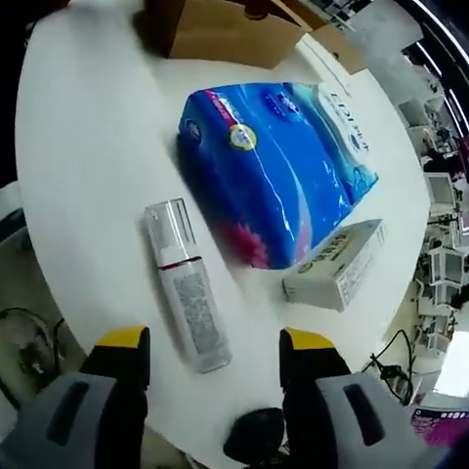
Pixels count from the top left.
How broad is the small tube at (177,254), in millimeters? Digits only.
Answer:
29
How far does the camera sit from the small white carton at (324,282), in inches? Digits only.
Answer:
5.2
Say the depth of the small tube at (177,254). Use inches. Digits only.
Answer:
4.9
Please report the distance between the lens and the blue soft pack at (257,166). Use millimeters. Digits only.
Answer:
116
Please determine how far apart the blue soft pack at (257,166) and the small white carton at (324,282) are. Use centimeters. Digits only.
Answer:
9.6
